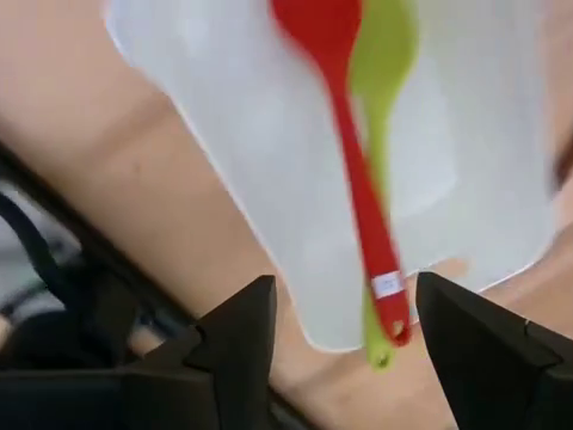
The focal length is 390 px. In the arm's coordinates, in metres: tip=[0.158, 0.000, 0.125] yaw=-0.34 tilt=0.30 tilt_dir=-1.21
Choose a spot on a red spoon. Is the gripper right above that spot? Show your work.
Red spoon: pixel (319, 22)
Spot straight below the gripper: (279, 126)
Gap right in the picture ≈ 0.020 m
Gap up in the picture ≈ 0.055 m
Picture right, in the arm's axes = (cos(yaw), sin(yaw)) = (cos(-0.34), sin(-0.34)) = (0.943, -0.333)
Picture up, in the arm's axes = (-sin(yaw), cos(yaw)) = (0.333, 0.943)
Move = gap right * picture right + gap up * picture up = 0.020 * (0.943, -0.333) + 0.055 * (0.333, 0.943) = (0.037, 0.045) m
New position = tip + move = (0.158, 0.000) + (0.037, 0.045) = (0.195, 0.045) m
Length of the move = sqrt(0.037^2 + 0.045^2) = 0.058 m
Lined up (within 0.02 m)? 0.058 >= 0.02, so no
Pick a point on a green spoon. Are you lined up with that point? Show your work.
Green spoon: pixel (384, 53)
Spot straight below the gripper: (279, 126)
Gap right in the picture ≈ 0.054 m
Gap up in the picture ≈ 0.039 m
Picture right, in the arm's axes = (cos(yaw), sin(yaw)) = (cos(-0.34), sin(-0.34)) = (0.943, -0.333)
Picture up, in the arm's axes = (-sin(yaw), cos(yaw)) = (0.333, 0.943)
Move = gap right * picture right + gap up * picture up = 0.054 * (0.943, -0.333) + 0.039 * (0.333, 0.943) = (0.064, 0.019) m
New position = tip + move = (0.158, 0.000) + (0.064, 0.019) = (0.222, 0.019) m
Length of the move = sqrt(0.064^2 + 0.019^2) = 0.067 m
Lined up (within 0.02 m)? 0.067 >= 0.02, so no
